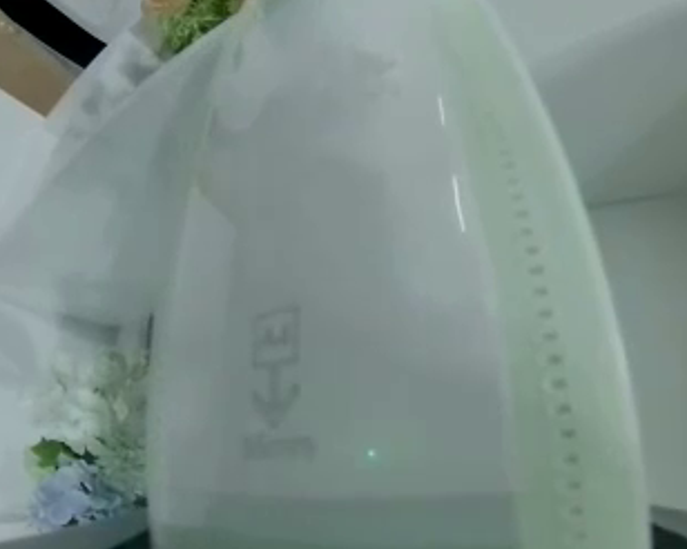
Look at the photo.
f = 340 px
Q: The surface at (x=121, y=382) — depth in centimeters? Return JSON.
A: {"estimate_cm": 26.7}
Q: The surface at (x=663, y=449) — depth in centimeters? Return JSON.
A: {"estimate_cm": 15.8}
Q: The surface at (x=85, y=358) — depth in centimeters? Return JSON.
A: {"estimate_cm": 44.2}
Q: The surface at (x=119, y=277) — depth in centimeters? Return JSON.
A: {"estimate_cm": 35.6}
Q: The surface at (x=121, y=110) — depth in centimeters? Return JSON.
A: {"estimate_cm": 17.9}
